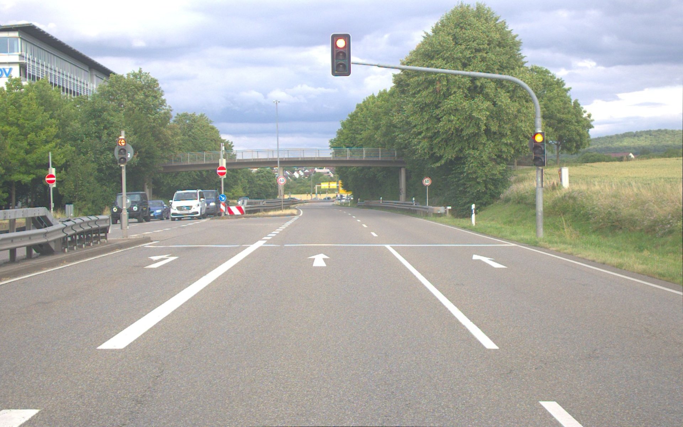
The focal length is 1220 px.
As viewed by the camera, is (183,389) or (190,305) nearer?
(183,389)

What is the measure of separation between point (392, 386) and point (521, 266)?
15.3 metres

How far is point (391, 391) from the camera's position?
929 cm

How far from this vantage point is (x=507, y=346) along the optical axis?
1208 cm

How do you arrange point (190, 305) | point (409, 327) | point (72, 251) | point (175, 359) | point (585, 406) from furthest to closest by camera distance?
point (72, 251), point (190, 305), point (409, 327), point (175, 359), point (585, 406)

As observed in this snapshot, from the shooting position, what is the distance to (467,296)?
17652 millimetres

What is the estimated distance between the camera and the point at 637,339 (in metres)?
12.6

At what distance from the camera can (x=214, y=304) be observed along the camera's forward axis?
16049 mm

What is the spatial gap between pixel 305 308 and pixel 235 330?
2321mm

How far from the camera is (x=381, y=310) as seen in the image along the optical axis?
1532cm

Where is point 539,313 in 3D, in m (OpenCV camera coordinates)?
(2.50, 1.30, 15.27)

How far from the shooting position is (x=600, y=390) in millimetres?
9427

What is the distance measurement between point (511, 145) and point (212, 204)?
19.1 m

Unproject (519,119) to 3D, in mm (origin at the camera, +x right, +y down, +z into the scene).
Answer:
(11361, -5636, 76628)

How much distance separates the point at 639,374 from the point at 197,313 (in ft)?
20.9

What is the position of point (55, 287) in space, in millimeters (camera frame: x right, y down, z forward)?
(-4433, 1211, 19062)

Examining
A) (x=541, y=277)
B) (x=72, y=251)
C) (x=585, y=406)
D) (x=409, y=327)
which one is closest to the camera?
(x=585, y=406)

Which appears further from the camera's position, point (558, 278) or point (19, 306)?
point (558, 278)

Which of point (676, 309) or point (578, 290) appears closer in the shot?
point (676, 309)

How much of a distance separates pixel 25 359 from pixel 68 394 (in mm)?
2189

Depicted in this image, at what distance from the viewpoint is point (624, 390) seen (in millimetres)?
9350

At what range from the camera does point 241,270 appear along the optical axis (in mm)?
22979

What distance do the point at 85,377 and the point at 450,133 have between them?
67.6 meters
